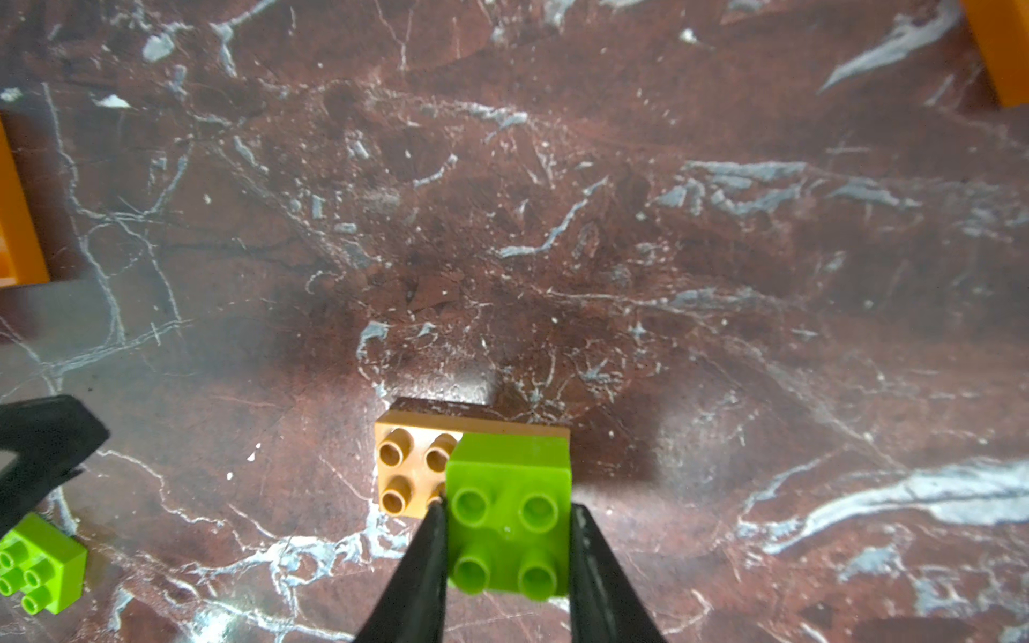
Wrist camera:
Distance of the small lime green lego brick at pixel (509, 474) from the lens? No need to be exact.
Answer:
About 9 centimeters
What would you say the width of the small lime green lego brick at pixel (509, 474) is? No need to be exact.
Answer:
About 3 centimeters
